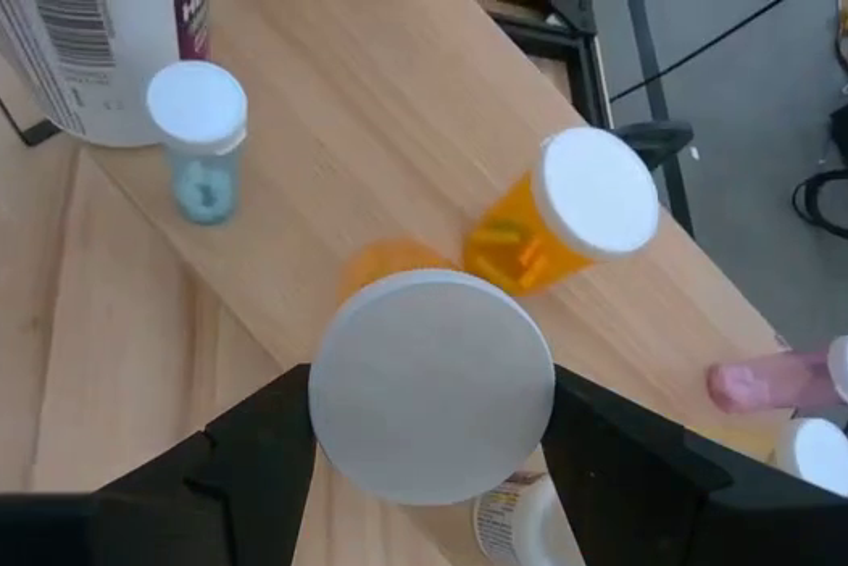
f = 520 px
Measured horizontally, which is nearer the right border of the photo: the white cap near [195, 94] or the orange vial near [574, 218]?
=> the orange vial
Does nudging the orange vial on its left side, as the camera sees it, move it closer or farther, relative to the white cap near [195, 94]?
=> farther
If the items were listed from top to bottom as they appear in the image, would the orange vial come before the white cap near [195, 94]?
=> no
